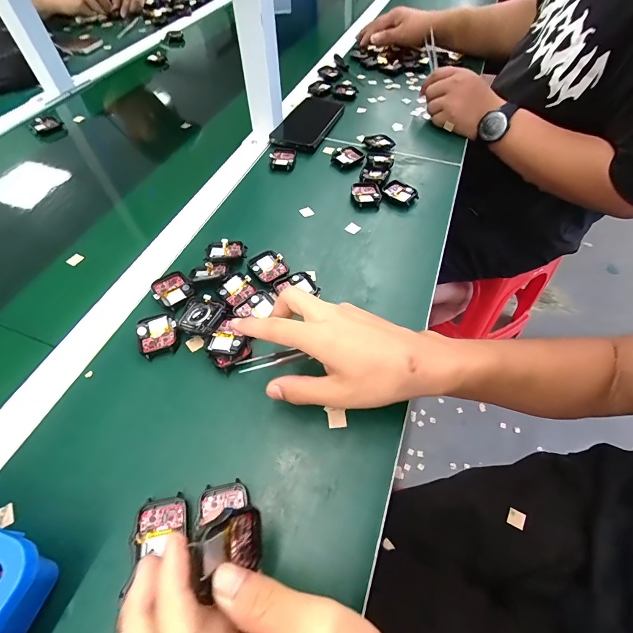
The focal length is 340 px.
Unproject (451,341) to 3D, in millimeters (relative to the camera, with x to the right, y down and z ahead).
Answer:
(115, 21, 292)

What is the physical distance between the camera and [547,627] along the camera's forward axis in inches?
12.49

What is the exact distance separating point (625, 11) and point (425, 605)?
695 millimetres

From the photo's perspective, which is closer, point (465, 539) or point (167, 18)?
point (465, 539)

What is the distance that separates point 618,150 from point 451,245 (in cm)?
31.2

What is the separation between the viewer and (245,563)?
19.5cm

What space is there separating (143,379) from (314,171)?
14.92 inches

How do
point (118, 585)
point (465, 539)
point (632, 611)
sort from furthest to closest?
point (465, 539) → point (632, 611) → point (118, 585)

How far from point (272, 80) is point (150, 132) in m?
1.058

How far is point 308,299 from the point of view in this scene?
28.5cm

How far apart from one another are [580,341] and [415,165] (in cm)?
33.7

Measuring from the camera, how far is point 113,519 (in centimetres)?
26.8

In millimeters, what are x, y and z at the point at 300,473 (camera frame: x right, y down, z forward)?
(-13, 127, 278)

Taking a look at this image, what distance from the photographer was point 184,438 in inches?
12.00

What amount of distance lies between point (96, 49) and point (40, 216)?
1.489 m

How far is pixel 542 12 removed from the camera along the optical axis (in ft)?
2.028

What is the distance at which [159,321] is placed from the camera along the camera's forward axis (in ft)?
1.143

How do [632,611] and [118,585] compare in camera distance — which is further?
[632,611]

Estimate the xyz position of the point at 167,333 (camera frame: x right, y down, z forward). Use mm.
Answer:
(-148, 17, 340)

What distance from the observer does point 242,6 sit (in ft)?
1.417

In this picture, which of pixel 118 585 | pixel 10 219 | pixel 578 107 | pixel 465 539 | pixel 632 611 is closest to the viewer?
pixel 118 585

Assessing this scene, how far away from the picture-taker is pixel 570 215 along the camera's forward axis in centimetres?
64.0

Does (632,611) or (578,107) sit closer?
(632,611)
